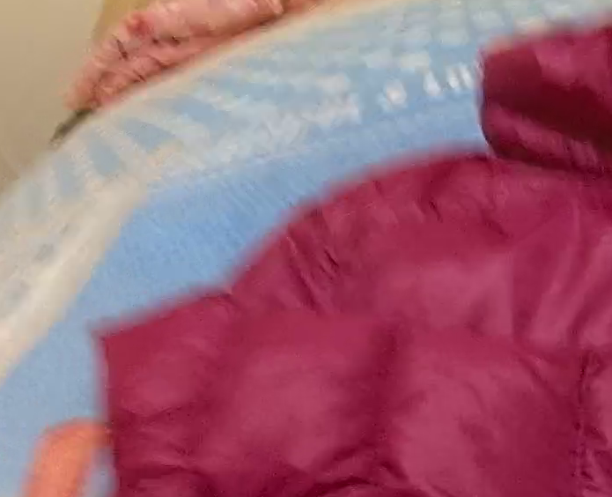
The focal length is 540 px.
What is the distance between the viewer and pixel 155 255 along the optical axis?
0.319m

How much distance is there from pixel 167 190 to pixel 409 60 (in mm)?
234

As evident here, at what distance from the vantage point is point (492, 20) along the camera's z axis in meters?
0.498

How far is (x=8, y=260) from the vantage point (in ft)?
1.685

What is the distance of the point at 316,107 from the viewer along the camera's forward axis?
0.443 m

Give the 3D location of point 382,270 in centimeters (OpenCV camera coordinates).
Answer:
(2.3, 0.6, 16.1)

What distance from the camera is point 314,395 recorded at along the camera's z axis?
4.87 inches

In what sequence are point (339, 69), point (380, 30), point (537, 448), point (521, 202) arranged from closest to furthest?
point (537, 448) < point (521, 202) < point (339, 69) < point (380, 30)

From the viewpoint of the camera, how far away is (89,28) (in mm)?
1629

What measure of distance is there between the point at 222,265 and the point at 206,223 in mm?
58

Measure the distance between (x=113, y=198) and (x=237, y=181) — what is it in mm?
167

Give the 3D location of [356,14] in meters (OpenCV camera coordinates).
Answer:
(0.058, -0.368, 0.789)

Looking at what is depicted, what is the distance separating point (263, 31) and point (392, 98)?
705mm

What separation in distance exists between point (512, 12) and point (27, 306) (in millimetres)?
524

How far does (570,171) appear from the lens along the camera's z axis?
17.7 centimetres

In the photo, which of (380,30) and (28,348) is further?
(380,30)

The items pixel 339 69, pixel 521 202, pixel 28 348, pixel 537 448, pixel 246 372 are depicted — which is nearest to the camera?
pixel 537 448

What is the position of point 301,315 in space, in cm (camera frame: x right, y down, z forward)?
(-0.1, 1.9, 15.2)

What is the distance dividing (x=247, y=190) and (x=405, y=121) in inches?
4.33

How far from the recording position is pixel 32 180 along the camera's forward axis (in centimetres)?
86.0

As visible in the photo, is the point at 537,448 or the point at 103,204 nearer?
the point at 537,448

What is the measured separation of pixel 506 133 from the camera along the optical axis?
0.668ft

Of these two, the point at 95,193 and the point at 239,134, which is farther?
the point at 95,193
